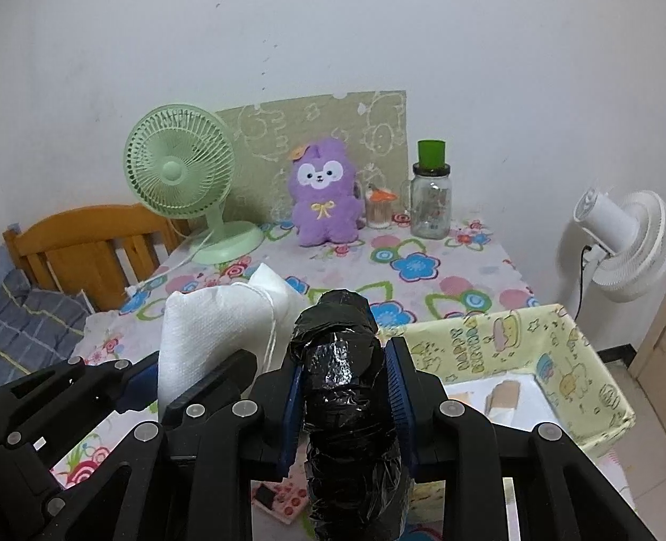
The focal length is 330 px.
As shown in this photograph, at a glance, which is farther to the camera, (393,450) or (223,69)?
(223,69)

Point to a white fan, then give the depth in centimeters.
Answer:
(625, 241), 51.0 centimeters

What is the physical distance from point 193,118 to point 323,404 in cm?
51.8

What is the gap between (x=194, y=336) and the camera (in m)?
0.12

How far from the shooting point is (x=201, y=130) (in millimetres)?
472

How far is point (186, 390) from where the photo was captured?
11.1cm

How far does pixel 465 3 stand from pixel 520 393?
0.72 metres

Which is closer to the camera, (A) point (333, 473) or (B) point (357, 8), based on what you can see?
(A) point (333, 473)

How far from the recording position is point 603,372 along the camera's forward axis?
0.626 feet

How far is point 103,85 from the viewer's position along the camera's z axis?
59.4 cm

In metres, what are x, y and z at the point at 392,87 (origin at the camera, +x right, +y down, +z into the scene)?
(0.122, -0.380, 0.597)

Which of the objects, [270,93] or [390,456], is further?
[270,93]

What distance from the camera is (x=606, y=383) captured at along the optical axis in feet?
0.60

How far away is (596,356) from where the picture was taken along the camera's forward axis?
0.20m

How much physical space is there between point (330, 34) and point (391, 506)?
725mm

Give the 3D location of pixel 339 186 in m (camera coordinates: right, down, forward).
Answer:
(0.013, -0.162, 0.619)

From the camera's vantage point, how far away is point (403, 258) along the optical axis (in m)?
0.57

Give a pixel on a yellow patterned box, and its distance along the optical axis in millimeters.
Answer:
(551, 341), 272 millimeters

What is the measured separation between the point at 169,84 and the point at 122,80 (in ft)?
0.50
